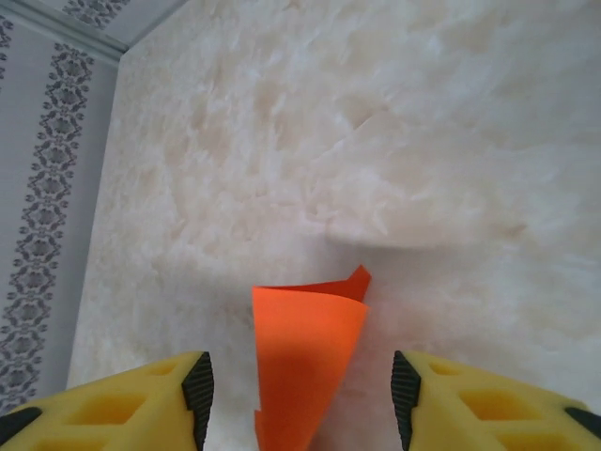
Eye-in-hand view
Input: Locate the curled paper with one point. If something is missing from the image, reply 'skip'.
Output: (x=305, y=367)
